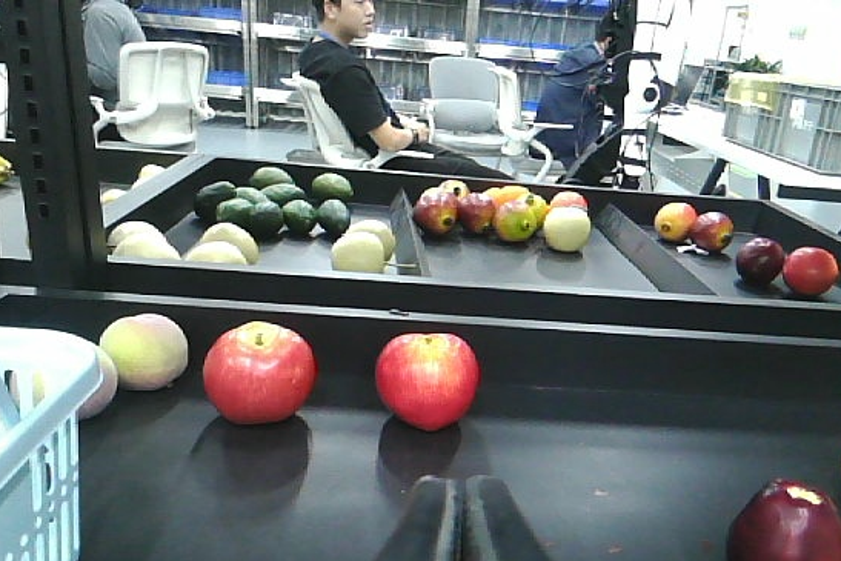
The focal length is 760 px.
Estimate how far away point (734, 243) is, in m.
1.546
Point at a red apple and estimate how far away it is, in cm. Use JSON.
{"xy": [426, 375], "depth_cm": 70.0}
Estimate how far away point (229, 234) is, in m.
1.046
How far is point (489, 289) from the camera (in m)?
0.926
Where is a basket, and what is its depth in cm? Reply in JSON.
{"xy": [23, 452], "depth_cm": 38.2}
